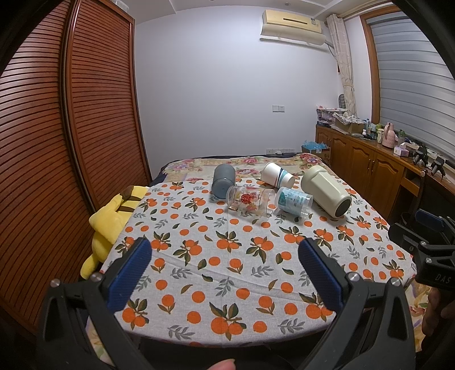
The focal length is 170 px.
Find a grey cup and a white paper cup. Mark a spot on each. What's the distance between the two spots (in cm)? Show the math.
Grey cup: pixel (224, 180), depth ≈ 45.8 cm
White paper cup: pixel (276, 174), depth ≈ 49.5 cm
Offset across the image ≈ 15.4 cm
Depth offset = 49.5 − 45.8 = 3.7 cm
Total distance = √(offset across the image² + depth offset²) = √(15.4² + 3.7²) = 15.8 cm
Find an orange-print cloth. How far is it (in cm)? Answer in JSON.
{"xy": [227, 256], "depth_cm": 30.5}
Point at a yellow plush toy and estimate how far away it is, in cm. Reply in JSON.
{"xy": [111, 222], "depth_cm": 50.6}
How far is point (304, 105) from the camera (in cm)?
202.5
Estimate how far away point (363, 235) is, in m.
0.31
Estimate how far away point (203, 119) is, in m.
2.12
